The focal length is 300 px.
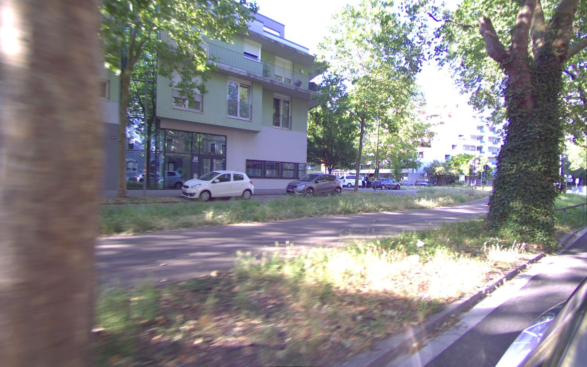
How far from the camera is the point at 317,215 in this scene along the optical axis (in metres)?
9.12

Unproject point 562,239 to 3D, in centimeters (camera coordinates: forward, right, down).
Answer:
(757, 680, 142)

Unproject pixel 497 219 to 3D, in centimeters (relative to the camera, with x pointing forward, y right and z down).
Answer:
(749, 513, 93)

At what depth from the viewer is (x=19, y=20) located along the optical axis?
4.75 feet

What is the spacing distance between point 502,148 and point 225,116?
16.7m

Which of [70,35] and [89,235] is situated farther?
[89,235]

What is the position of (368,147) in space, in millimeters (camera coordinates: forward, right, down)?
(52723, 13729, -5366)

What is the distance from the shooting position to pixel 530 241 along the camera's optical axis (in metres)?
6.74

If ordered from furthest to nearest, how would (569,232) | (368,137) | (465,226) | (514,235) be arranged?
(368,137)
(569,232)
(465,226)
(514,235)

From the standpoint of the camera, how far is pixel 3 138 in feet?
47.3

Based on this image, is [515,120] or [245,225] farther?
[515,120]

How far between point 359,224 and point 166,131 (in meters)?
18.6

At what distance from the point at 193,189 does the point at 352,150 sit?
18920mm

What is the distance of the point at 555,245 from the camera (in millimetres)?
6806

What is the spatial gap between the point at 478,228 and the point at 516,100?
316 centimetres

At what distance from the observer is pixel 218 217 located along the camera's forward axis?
7483 mm

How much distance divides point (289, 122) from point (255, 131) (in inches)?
154

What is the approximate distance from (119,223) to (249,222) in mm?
2822

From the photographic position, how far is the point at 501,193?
7575 mm

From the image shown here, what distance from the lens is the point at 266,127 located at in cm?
2444

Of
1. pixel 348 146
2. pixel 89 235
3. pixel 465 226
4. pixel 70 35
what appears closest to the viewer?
pixel 70 35

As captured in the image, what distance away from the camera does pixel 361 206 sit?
10.9 m

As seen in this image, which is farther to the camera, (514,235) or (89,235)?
(514,235)
